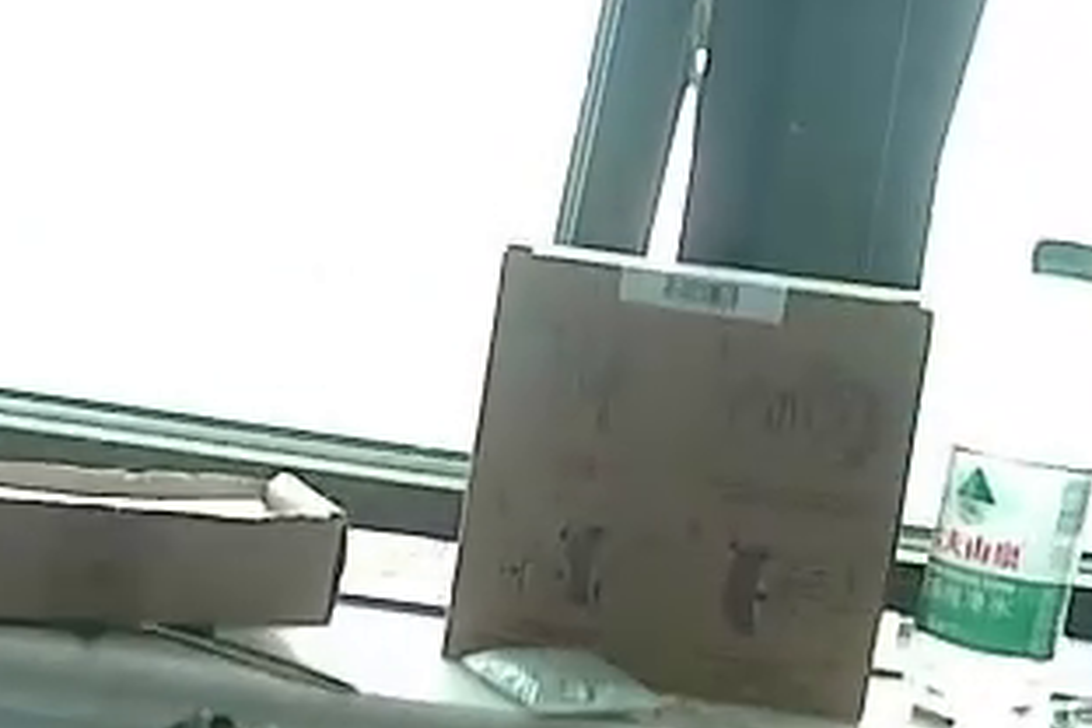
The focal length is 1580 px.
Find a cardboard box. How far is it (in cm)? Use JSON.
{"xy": [698, 481], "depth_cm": 64.1}
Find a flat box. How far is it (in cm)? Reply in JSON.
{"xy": [99, 547], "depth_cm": 63.6}
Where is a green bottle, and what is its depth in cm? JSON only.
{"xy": [988, 554], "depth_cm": 74.2}
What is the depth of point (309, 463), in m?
0.902
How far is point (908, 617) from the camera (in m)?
0.796
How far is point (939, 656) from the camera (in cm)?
75.3
